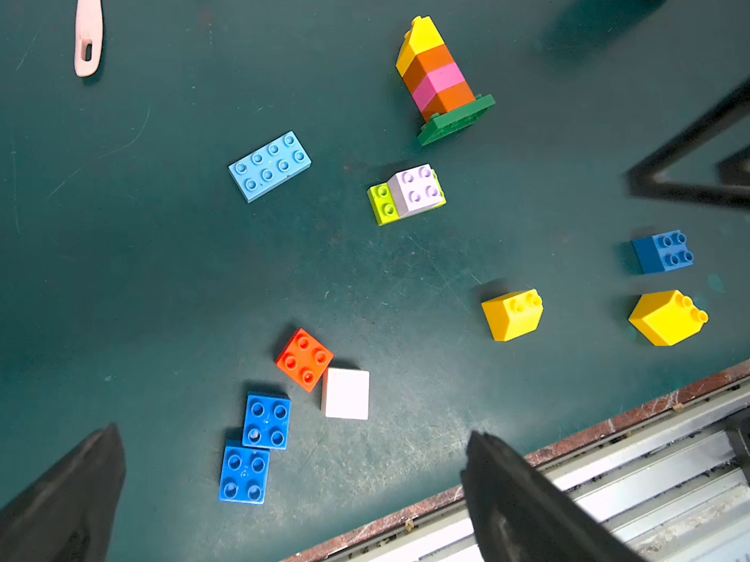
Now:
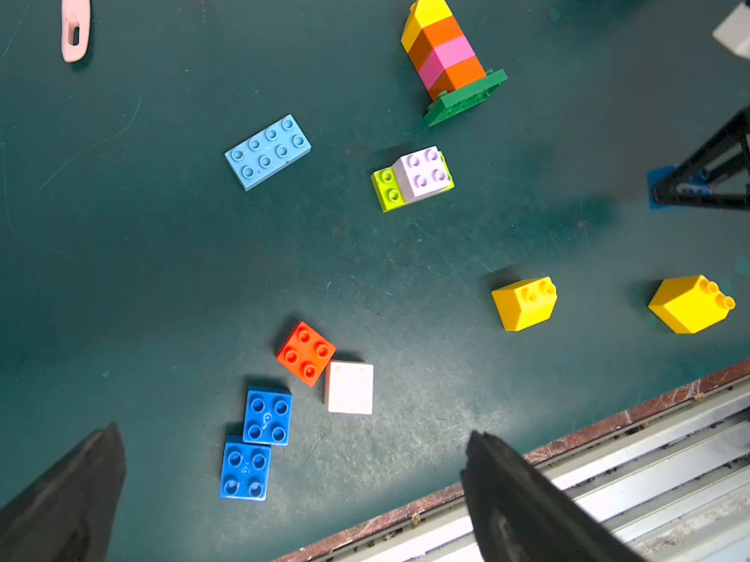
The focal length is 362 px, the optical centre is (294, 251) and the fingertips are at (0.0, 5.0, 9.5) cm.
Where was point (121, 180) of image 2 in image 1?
[128, 189]
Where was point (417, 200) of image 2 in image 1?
[411, 214]
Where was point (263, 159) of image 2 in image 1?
[266, 172]
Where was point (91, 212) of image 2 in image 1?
[98, 220]
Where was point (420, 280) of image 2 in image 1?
[414, 291]
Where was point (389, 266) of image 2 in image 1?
[384, 277]
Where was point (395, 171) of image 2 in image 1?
[390, 186]
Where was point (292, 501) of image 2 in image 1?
[289, 506]
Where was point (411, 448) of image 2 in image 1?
[404, 454]
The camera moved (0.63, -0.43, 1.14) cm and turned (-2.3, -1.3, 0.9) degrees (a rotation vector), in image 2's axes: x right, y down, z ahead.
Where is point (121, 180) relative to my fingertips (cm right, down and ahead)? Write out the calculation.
Same point in image 1: (128, 189)
Lens distortion: small
Without the rotation = (128, 189) rotated by (2.3, 1.3, -0.9) degrees = (136, 177)
Disparity in x = 136 − 121 = 15 px
Pixels from centre = 136 − 294 = -158 px
Depth = (focal length × move right − pixels from centre × move ahead) ÷ disparity = (362 × 0.63 − (-158) × 1.14) ÷ 15 = (228.06 − (-180.12)) ÷ 15 = 408.18 ÷ 15 = 27.2 cm
Right of the camera ≈ -13.0 cm
Down from the camera ≈ -5.0 cm
From the fingertips = (right, down, depth) − fingertips = (-13.0, -5.0, 27.2) − (0.0, 5.0, 9.5) = (-13.0, -10.0, 17.7) cm
Between the fingers? no
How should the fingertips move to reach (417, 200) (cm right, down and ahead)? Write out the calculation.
Same point in image 1: (411, 214)
Lens distortion: small
Without the rotation = (411, 214) rotated by (2.3, 1.3, -0.9) degrees = (420, 197)
Disparity in x = 420 − 417 = 3 px, too small to triangulate
Depth ≈ 29.4 cm
Right of the camera ≈ 10.0 cm
Down from the camera ≈ -3.9 cm
From the fingertips = (right, down, depth) − fingertips = (10.0, -3.9, 29.4) − (0.0, 5.0, 9.5) = (10.0, -8.9, 19.9) cm
Between the fingers? no
